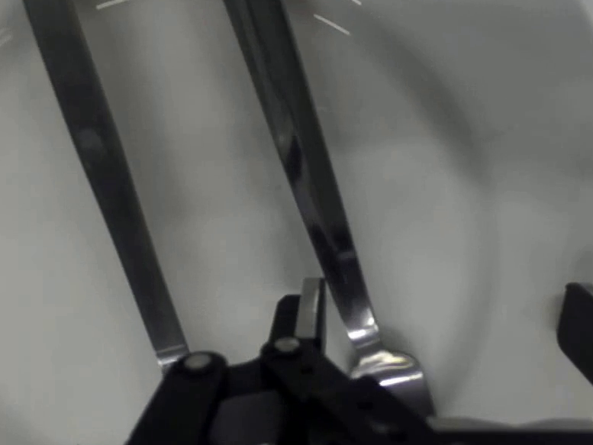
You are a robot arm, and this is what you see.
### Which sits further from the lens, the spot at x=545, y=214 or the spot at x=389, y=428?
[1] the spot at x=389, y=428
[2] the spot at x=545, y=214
2

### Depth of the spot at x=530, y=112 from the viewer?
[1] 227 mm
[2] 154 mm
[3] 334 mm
2

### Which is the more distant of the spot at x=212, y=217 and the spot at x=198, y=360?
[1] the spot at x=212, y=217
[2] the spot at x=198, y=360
1

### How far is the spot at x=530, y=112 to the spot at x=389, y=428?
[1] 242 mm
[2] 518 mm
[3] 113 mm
3

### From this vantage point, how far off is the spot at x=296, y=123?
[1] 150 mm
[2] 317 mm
1

